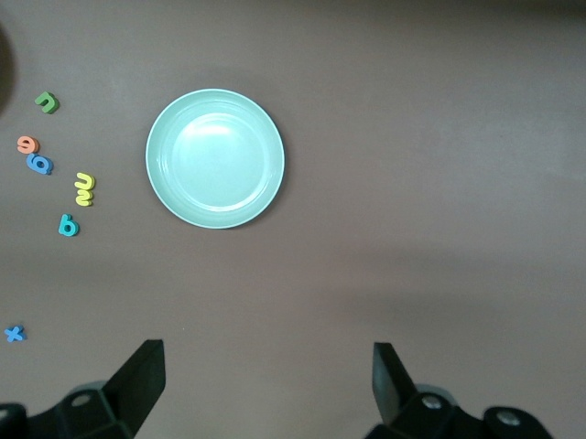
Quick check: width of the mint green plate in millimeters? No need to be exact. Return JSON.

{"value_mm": 197}

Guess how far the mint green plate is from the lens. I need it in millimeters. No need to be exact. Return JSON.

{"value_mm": 524}

